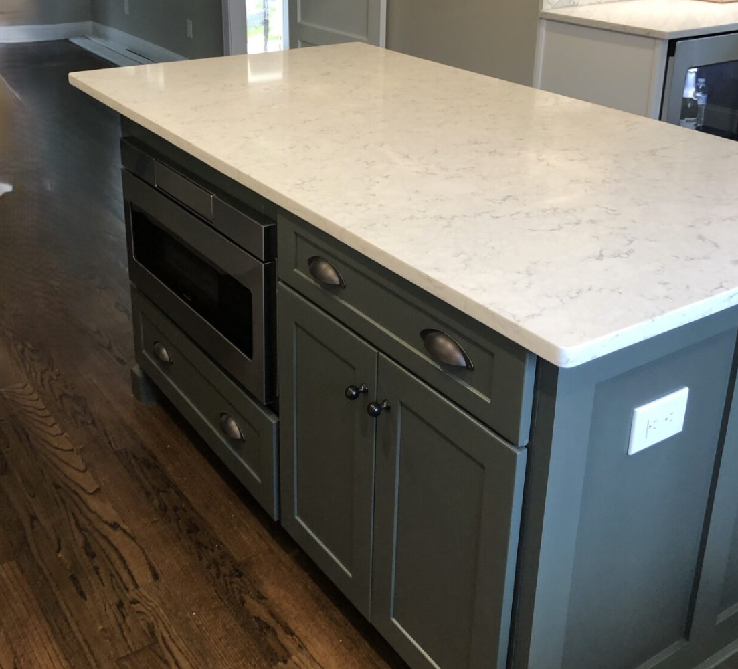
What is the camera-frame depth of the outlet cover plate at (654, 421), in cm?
132.3
